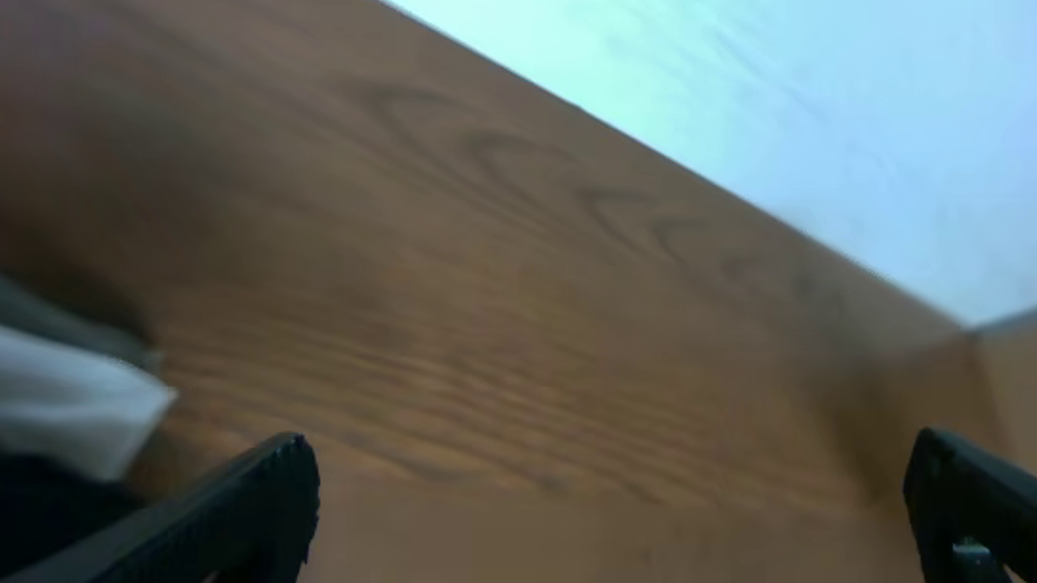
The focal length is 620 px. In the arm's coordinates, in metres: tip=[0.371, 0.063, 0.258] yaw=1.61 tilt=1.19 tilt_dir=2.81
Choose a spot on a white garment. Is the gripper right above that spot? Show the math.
White garment: pixel (75, 406)
Going straight down, the gripper lands at: (179, 579)
Offset right in the image ~ -0.061 m
Offset up in the image ~ 0.054 m
Image right, in the arm's axes = (cos(yaw), sin(yaw)) = (cos(1.61), sin(1.61)) = (-0.039, 0.999)
Image up, in the arm's axes = (-sin(yaw), cos(yaw)) = (-0.999, -0.039)
Move = offset right * image right + offset up * image up = -0.061 * (-0.039, 0.999) + 0.054 * (-0.999, -0.039) = (-0.052, -0.063) m
Target = tip + move = (0.371, 0.063) + (-0.052, -0.063) = (0.319, 0.000) m
Distance to move = sqrt((-0.052)**2 + (-0.063)**2) = 0.082 m
Lined up (within 0.02 m)? 0.082 >= 0.02, so no
